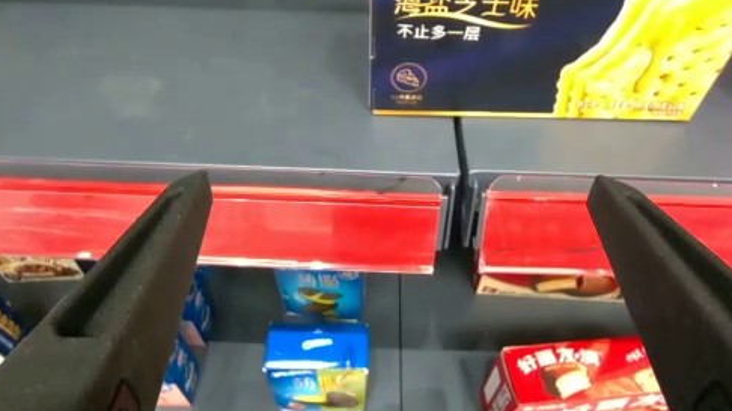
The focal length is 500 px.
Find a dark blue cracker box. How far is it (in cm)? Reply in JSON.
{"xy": [181, 377], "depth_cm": 51.8}
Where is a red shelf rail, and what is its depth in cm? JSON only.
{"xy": [356, 229], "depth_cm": 22.8}
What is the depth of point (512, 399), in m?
0.458
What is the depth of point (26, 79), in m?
0.267
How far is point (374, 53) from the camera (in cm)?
22.3
